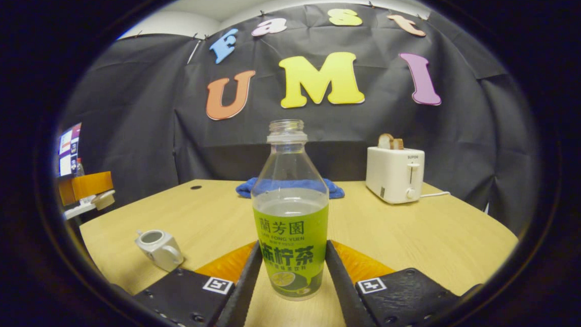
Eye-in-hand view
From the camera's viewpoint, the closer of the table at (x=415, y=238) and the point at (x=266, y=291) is the point at (x=266, y=291).
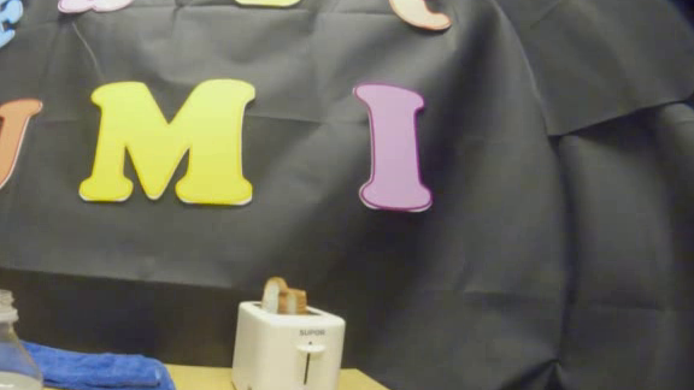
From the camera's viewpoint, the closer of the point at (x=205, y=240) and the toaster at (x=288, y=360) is the toaster at (x=288, y=360).
